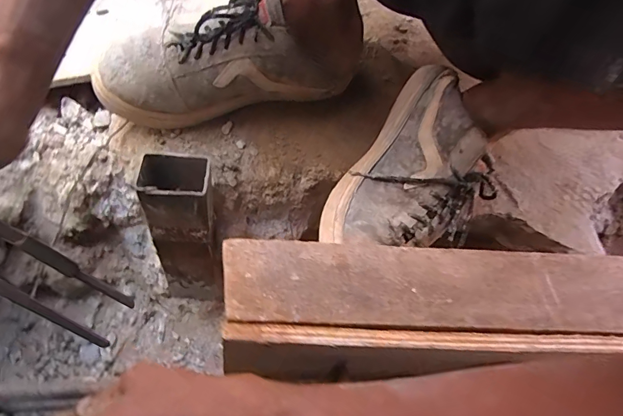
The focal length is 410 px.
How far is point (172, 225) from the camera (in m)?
0.430
